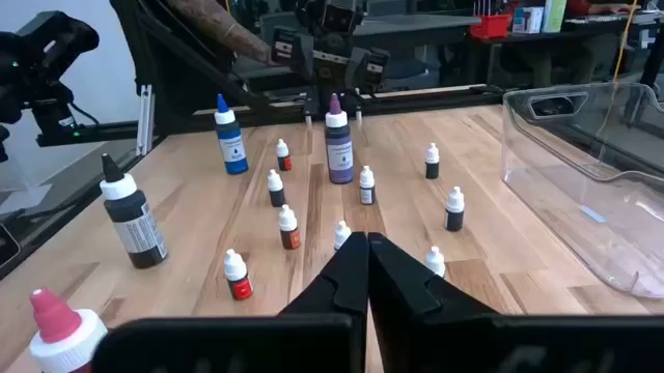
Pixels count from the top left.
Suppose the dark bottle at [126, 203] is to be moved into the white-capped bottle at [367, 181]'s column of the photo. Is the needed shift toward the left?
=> no
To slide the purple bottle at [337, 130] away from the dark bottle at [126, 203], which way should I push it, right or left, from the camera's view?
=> right
